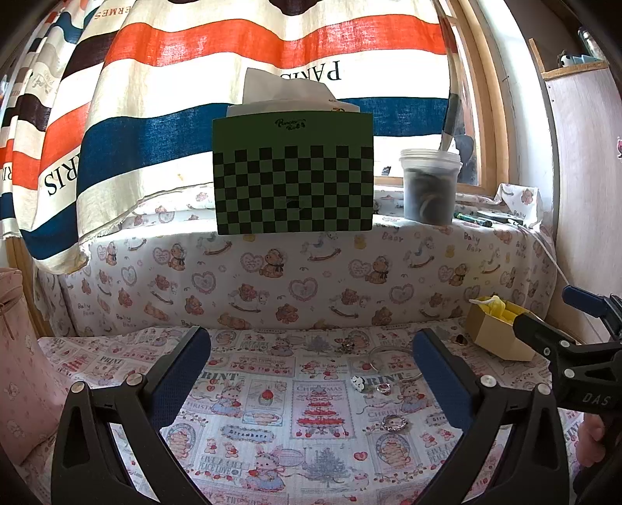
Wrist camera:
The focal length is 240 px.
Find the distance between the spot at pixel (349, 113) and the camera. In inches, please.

approximately 8.3 in

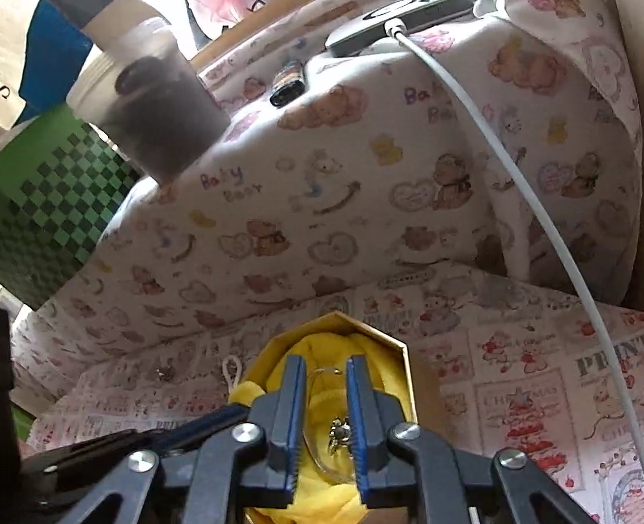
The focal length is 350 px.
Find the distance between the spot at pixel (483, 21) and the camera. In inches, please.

approximately 5.1 in

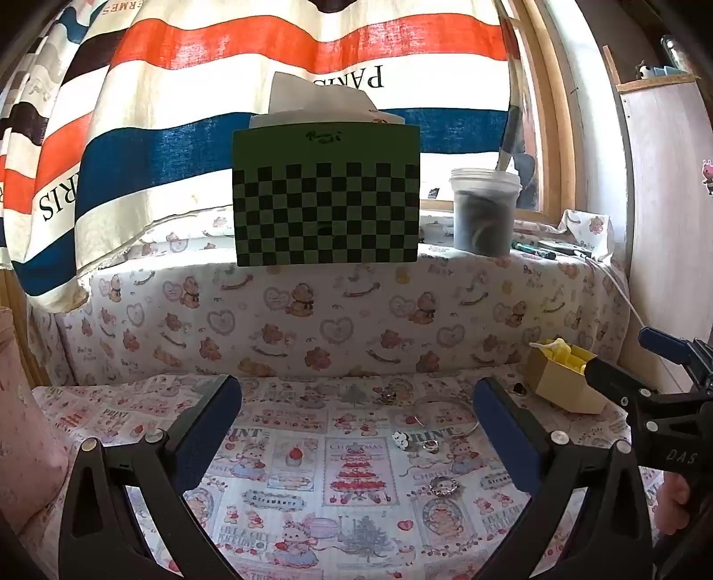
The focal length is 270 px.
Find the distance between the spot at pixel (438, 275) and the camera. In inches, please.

approximately 11.0 in

